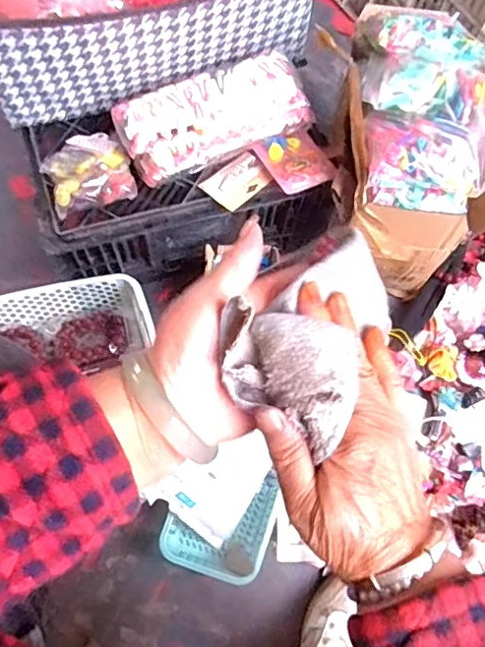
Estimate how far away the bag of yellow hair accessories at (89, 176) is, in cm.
65.8
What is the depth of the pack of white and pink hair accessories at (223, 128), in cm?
68.0
